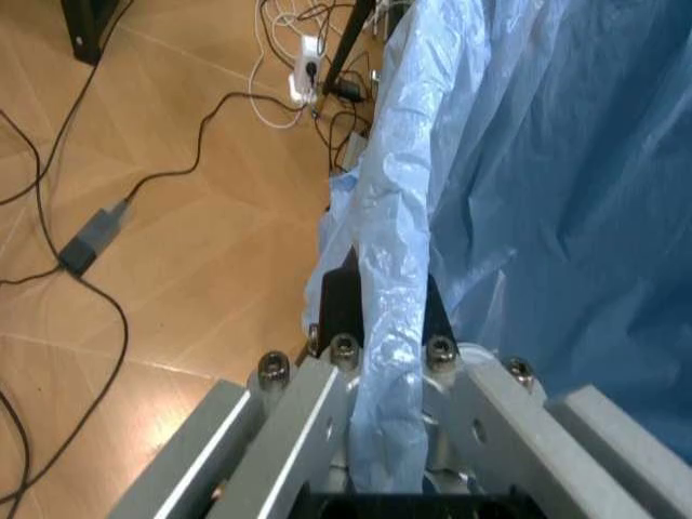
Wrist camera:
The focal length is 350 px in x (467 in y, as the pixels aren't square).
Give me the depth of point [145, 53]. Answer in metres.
1.115 metres
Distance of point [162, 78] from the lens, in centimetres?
110.5 centimetres
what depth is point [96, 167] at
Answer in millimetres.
931 millimetres
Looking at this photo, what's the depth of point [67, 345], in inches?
30.3 inches
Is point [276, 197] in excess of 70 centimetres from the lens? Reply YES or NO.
YES
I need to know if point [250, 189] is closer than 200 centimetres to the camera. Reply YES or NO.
YES
